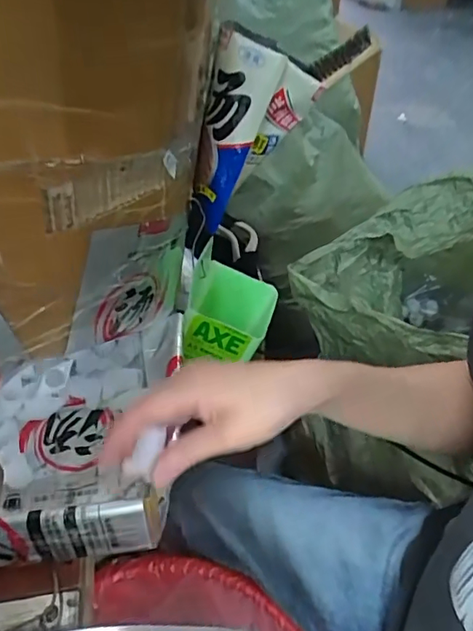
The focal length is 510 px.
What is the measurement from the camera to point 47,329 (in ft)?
1.198

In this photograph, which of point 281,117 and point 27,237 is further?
point 281,117

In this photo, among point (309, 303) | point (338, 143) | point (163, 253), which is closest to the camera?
point (163, 253)

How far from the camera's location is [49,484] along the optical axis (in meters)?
0.386

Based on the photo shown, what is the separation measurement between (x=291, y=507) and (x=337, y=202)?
0.852 m

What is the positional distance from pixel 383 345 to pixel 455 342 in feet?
0.248

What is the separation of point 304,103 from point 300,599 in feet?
1.549

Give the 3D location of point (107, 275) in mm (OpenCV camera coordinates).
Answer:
(-96, -29, 375)

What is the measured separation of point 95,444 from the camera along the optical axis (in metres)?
0.414

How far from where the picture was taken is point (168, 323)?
1.584 ft

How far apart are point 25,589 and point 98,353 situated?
19.0 centimetres

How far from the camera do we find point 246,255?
0.906 m

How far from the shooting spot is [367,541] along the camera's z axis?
0.484m

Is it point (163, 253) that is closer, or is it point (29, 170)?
point (29, 170)

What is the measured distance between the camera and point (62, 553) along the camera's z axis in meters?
0.345

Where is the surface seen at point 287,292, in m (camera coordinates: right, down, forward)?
(0.119, -0.053, 1.172)

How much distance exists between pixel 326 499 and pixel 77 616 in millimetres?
278

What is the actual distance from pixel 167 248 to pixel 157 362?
0.365ft

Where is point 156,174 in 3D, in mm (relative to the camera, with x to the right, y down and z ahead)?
(-58, -102, 367)

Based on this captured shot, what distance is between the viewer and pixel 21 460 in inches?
15.25

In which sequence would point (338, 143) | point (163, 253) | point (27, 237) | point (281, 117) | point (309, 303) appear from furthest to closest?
point (338, 143) > point (309, 303) > point (281, 117) > point (163, 253) > point (27, 237)

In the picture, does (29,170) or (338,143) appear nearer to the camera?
(29,170)

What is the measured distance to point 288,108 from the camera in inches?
18.23
